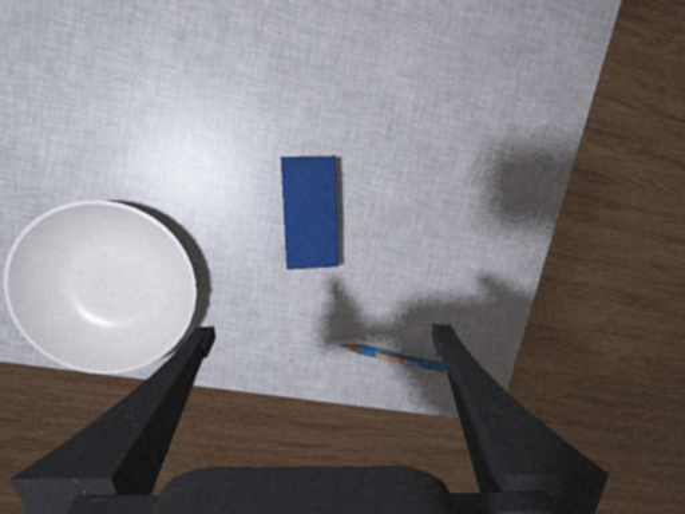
- How far forward until the jaws are level with the pen @ (396, 358)? Reply in plain English.
- Along the tool axis, the pen @ (396, 358) sits beyond the tool tip by 19.6 cm.
- what's the in-plane offset to the pen @ (396, 358) from the tool tip's line
Reply in plain English.
- In the wrist camera view, aligning the jaws with the pen @ (396, 358) takes a move of 6.5 cm to the right and 17.2 cm down.
- How far is it from the fingertips to the block @ (309, 212)? Reply in plain English.
- The Euclidean distance from the gripper fingertips to the block @ (309, 212) is 20.9 cm.
- Figure out whether the bowl @ (99, 287) lies left or right of the hand. Reply in plain English.
- With respect to the fingers, the bowl @ (99, 287) is located on the left.
- tcp to the bowl @ (99, 287) along the approach axis, how far
Reply in plain English.
- The gripper's remaining advance to be level with the bowl @ (99, 287) is 18.4 cm.
- Is the separation between point (317, 225) and the tool tip below 14 cm?
- nope
- The gripper must shift which way to line up with point (185, 234), left or right? Reply in plain English.
- To grasp point (185, 234), the jaws have to slide left.
- distance left right from fingers to point (222, 204)? Reply in plain English.
- Measured left/right from the fingertips, point (222, 204) sits 10.4 cm to the left.
